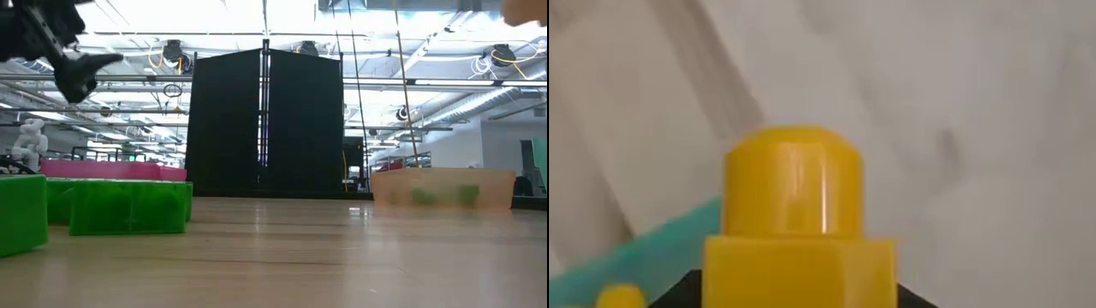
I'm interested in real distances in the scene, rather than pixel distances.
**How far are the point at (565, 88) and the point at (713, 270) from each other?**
That's roughly 252 millimetres.

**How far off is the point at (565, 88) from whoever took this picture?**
287 millimetres, roughly.

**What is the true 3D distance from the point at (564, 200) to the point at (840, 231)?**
Roughly 251 millimetres.

